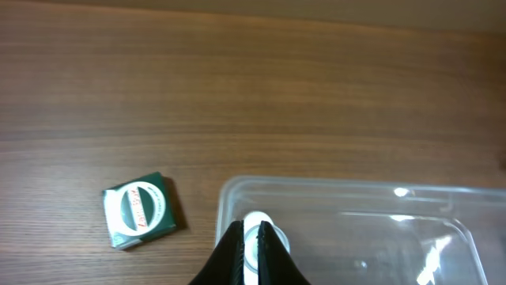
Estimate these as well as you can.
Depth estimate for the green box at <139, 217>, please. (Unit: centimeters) 26.4 cm
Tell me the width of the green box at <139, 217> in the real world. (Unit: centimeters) 6.3 cm
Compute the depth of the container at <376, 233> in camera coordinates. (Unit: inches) 12.0 in
